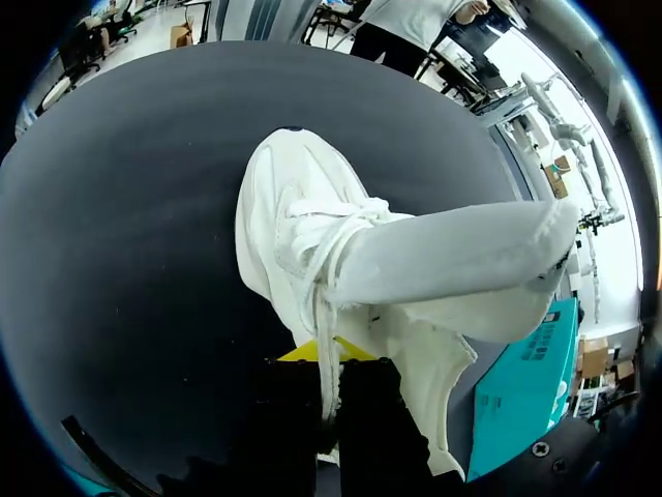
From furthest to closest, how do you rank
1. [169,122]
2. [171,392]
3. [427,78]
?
[427,78] → [169,122] → [171,392]

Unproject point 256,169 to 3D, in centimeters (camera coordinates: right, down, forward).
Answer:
(-4.7, -5.4, 12.7)

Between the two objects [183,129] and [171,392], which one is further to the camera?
[183,129]

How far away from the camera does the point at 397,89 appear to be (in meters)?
0.341

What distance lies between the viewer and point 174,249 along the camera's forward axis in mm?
141

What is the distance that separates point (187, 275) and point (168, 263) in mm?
20

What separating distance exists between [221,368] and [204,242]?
98mm

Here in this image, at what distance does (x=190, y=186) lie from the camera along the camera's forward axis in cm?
15.7

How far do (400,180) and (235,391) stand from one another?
28.1cm

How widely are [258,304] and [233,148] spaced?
148 millimetres

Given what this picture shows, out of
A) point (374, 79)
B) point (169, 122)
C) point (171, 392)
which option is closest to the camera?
point (171, 392)

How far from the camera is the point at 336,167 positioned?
0.132 metres

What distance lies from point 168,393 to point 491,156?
32.12 inches

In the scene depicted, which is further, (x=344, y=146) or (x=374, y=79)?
(x=374, y=79)

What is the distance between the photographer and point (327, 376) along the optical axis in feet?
0.255

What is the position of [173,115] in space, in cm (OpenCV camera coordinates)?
(-17.5, -15.5, 16.1)

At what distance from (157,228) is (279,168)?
0.378 feet

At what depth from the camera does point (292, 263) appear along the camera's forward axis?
0.105 metres

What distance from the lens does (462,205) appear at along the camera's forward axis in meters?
0.301

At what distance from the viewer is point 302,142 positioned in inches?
5.26

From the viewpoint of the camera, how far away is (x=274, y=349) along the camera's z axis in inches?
6.02

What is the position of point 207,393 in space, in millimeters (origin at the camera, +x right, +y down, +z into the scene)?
(-93, 107, 123)

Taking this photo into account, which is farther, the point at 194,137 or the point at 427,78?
the point at 427,78
